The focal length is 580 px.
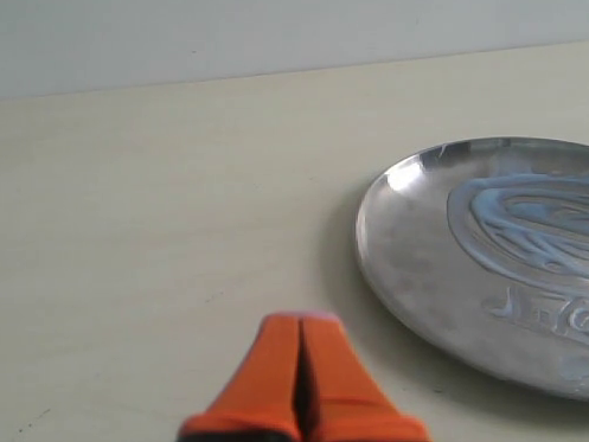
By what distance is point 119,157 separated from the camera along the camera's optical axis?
51.8 centimetres

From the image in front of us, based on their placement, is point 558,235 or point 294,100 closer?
point 558,235

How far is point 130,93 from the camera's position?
626 mm

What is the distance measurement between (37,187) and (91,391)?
226 mm

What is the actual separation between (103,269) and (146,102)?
260 millimetres

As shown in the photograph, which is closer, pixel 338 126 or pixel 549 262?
pixel 549 262

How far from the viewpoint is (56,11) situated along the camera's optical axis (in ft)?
1.894

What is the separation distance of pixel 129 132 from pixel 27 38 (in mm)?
154

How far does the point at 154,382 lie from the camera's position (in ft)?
1.057

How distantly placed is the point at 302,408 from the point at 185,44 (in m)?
0.572

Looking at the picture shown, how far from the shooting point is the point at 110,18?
589 mm

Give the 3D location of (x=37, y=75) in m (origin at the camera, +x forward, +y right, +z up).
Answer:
(0.614, -0.269, 0.153)

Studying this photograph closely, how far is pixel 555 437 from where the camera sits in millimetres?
285

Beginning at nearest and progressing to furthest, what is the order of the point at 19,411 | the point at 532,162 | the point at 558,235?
1. the point at 19,411
2. the point at 558,235
3. the point at 532,162

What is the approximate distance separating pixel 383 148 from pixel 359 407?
0.440 metres

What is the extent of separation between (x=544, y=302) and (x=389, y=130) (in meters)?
0.233

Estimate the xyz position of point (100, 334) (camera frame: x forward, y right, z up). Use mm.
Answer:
(351, -115, -67)

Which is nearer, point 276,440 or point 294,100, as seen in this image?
point 276,440

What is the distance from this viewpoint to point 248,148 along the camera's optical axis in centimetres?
52.0

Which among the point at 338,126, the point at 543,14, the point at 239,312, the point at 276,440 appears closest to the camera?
the point at 276,440

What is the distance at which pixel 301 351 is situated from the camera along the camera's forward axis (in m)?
0.100

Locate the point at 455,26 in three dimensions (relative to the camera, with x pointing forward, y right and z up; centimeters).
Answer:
(65.0, 18.1, 21.8)

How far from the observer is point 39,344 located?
34.9cm
